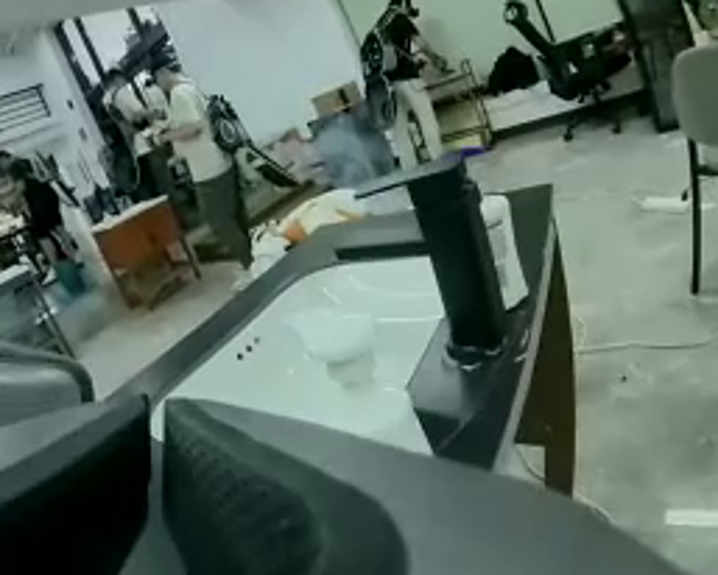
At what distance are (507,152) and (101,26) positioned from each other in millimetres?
4305

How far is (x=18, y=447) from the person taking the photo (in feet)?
0.206

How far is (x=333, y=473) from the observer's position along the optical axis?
80 mm

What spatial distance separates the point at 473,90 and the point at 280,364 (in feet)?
12.945

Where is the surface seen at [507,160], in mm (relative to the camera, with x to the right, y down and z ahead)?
(1245, -968, 3590)

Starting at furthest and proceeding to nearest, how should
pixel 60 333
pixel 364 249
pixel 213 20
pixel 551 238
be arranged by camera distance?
pixel 213 20 > pixel 60 333 > pixel 551 238 > pixel 364 249

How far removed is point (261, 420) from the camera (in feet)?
0.326

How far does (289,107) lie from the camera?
459.6cm

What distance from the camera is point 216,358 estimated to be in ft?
2.083

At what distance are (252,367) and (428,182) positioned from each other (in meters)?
0.419

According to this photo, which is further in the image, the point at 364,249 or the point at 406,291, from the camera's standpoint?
the point at 406,291

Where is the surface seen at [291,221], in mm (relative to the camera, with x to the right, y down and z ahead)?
(-358, -359, 2374)

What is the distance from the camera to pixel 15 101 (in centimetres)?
294.5

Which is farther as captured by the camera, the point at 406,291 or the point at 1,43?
the point at 1,43

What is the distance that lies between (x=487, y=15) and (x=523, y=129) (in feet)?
3.526

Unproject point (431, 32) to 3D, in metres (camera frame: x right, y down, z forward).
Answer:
(0.869, -2.366, 3.883)

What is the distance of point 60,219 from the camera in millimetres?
3260

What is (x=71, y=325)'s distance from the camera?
2749mm

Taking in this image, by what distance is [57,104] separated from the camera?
3241 millimetres

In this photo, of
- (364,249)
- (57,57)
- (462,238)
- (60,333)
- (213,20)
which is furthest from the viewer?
(213,20)

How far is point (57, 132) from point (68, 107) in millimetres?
307

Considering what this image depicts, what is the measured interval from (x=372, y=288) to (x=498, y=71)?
383.1cm
